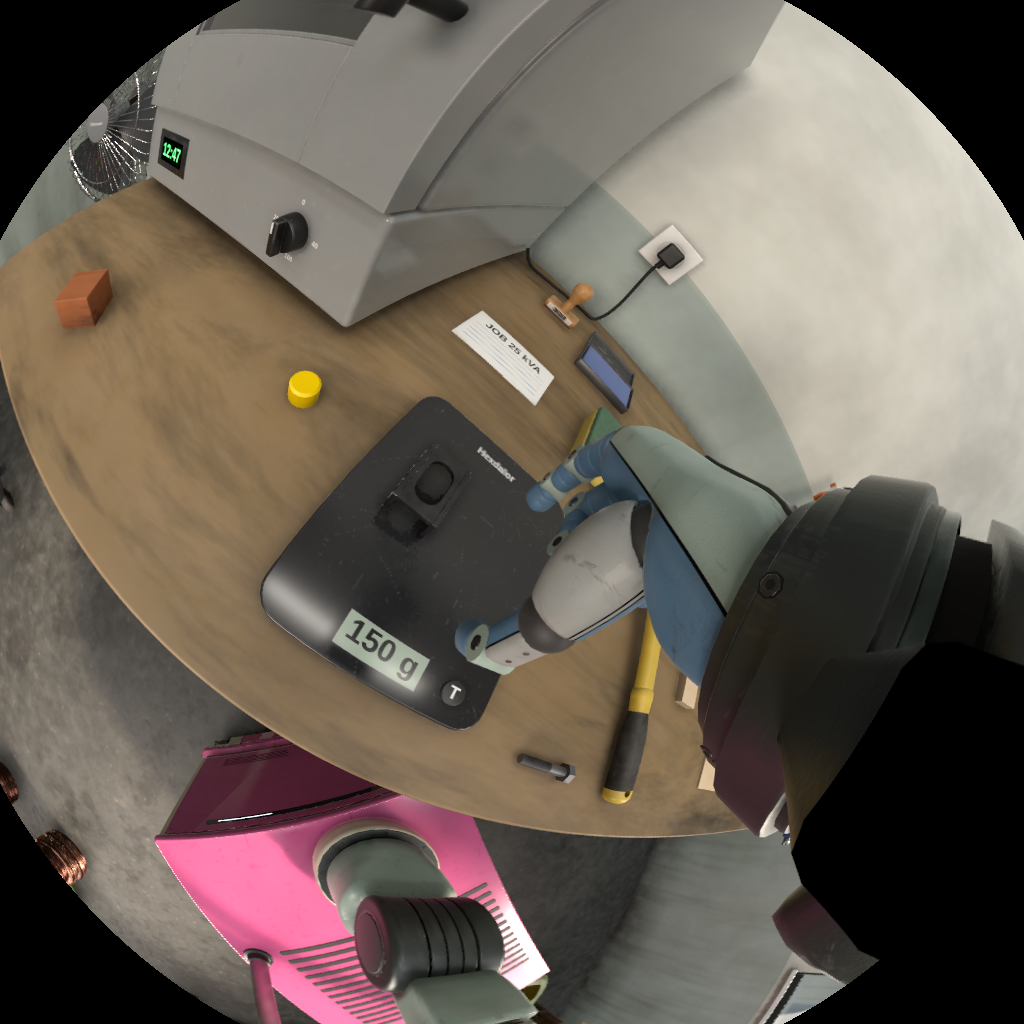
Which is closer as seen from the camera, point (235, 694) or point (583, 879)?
point (235, 694)

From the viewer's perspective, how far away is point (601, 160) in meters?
0.30

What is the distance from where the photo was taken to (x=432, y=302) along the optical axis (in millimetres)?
345

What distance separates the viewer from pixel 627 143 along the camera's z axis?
277 millimetres

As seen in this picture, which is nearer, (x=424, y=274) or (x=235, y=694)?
(x=235, y=694)

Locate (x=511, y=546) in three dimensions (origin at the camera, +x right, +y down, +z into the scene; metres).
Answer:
(0.000, 0.028, 0.278)

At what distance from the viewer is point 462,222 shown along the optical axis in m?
0.24

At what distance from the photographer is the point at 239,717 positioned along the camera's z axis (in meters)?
0.66

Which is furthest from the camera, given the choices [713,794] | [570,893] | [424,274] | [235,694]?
[570,893]

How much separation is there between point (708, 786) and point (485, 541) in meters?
0.53

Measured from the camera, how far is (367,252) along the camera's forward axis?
0.19m

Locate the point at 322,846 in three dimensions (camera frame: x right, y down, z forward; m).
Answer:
(-0.256, 0.452, 0.264)

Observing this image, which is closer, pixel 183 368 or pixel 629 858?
pixel 183 368

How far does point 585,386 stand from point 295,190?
0.43m

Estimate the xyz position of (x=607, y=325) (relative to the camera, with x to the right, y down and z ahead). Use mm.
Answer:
(188, -367, 603)

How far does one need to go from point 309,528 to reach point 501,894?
28.99 inches

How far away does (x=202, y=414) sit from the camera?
17.3 centimetres

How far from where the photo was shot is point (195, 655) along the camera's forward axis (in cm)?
13.4

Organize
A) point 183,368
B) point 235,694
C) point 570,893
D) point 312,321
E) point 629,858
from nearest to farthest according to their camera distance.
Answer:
point 235,694, point 183,368, point 312,321, point 570,893, point 629,858

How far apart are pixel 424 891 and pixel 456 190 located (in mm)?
709

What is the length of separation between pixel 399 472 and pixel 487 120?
256 mm

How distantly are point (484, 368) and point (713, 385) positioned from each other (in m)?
0.51

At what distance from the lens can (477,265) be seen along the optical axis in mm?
390
